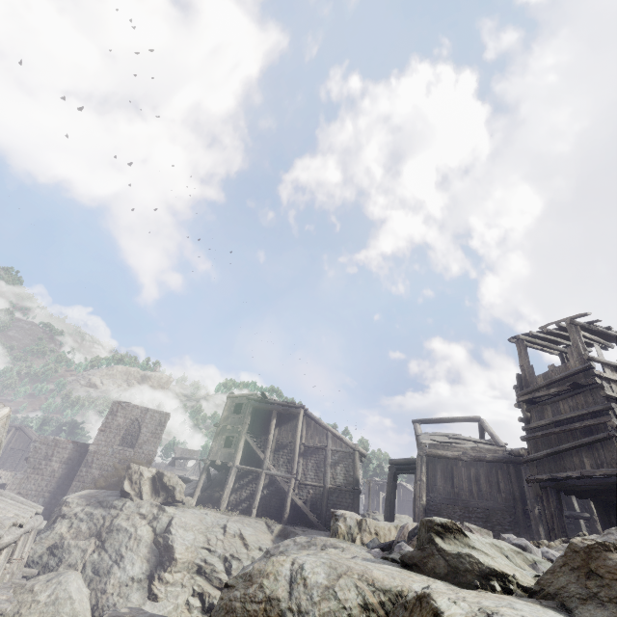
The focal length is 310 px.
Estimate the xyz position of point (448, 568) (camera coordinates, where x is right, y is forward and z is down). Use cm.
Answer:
(177, 390, 328)

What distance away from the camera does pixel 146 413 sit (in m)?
34.0

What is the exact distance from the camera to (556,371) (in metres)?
12.3

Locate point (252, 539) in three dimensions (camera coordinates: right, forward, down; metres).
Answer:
(-3.37, 18.45, 13.81)

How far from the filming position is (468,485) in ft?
58.7

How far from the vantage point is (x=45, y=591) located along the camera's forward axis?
14.0 m

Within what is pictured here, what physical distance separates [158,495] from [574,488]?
71.5 ft

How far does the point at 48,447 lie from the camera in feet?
100

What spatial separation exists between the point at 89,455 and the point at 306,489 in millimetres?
22082

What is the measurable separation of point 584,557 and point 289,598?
9.39 ft

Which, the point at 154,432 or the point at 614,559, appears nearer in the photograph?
the point at 614,559

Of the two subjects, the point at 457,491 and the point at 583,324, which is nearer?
the point at 583,324

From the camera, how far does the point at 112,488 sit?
2986cm

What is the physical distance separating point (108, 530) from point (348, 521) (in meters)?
16.9

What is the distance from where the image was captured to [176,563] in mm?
15820

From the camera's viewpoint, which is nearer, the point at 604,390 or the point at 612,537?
the point at 612,537

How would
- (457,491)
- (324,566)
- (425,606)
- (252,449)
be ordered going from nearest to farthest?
1. (425,606)
2. (324,566)
3. (457,491)
4. (252,449)

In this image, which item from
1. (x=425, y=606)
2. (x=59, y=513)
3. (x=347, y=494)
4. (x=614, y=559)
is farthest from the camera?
(x=347, y=494)

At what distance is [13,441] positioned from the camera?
47344 millimetres

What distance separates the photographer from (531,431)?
12.6 metres

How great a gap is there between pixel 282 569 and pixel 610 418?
38.6ft

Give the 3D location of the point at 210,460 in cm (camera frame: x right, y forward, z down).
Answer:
(-779, 2456, 1209)

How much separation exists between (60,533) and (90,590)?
4.61 metres
